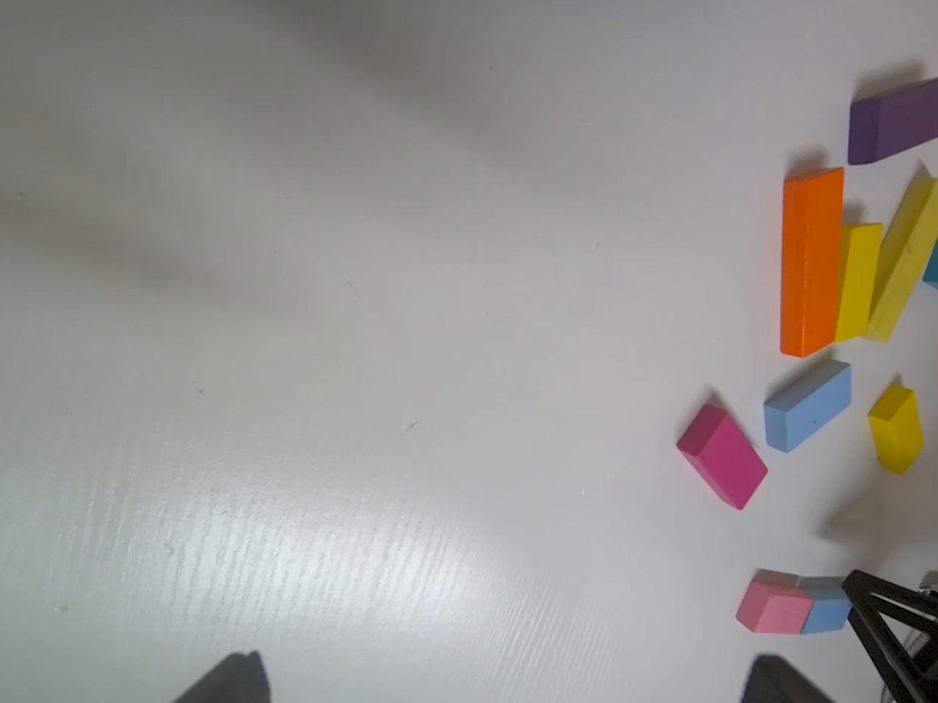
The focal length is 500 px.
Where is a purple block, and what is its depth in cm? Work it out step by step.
Position in the image: (895, 121)
Opposite edges: (888, 92), (905, 149)
Size in the image = √((905 - 888)² + (149 - 92)²) = 59 px
Real size ≈ 3.0 cm
Depth = focal length × real size / size in the image = 500 × 3.0 / 59 = 25.4 cm
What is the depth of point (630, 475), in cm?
25.8
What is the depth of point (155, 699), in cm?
17.7
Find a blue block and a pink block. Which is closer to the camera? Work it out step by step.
Blue block: at (816, 396), depth ≈ 29.3 cm
Pink block: at (717, 449), depth ≈ 26.4 cm
Depths: 26.4 < 29.3
Answer: pink block
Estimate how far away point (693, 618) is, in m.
0.319
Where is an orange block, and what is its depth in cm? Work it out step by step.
Position in the image: (816, 190)
Opposite edges: (782, 262), (839, 263)
Size in the image = √((839 - 782)² + (263 - 262)²) = 57 px
Real size ≈ 3.0 cm
Depth = focal length × real size / size in the image = 500 × 3.0 / 57 = 26.3 cm
